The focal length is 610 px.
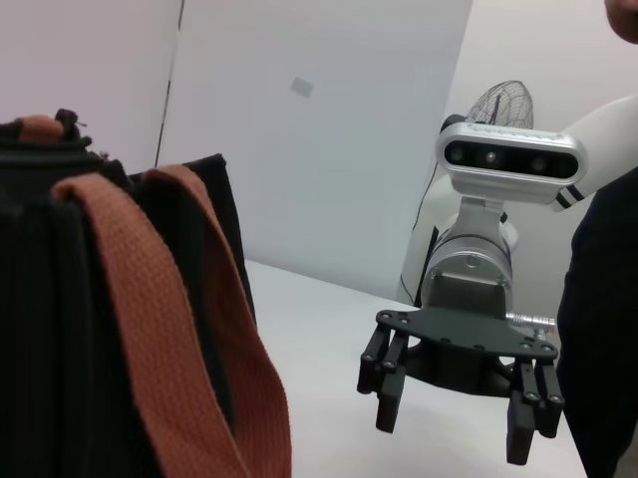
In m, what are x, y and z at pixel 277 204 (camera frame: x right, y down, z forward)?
(-0.052, -0.056, 0.907)

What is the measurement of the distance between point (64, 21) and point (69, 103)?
92 mm

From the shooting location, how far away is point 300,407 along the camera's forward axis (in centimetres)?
51.0

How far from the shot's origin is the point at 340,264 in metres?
0.904

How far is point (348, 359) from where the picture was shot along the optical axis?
631 millimetres

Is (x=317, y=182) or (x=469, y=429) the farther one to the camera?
(x=317, y=182)

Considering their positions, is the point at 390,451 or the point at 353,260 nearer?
the point at 390,451

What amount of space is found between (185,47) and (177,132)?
124 millimetres

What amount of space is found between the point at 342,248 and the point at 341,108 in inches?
8.00

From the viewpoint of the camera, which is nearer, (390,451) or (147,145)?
(390,451)

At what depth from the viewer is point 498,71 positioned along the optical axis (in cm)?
204.5

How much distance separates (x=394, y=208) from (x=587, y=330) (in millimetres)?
350

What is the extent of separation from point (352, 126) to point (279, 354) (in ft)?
1.257

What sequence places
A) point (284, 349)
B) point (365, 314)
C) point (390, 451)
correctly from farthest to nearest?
point (365, 314) > point (284, 349) > point (390, 451)

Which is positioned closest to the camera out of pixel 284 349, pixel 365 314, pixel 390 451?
pixel 390 451

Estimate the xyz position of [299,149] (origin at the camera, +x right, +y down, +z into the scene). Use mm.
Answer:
(-19, -134, 882)

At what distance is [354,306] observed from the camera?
81.8 centimetres

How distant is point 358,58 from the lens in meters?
0.837

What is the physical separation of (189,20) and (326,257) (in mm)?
395

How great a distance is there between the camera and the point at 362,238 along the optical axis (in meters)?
0.889

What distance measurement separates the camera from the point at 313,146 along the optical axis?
0.877m

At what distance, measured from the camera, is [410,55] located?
0.821m

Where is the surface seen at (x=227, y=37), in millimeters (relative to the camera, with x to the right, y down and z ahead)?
(-120, -292, 870)
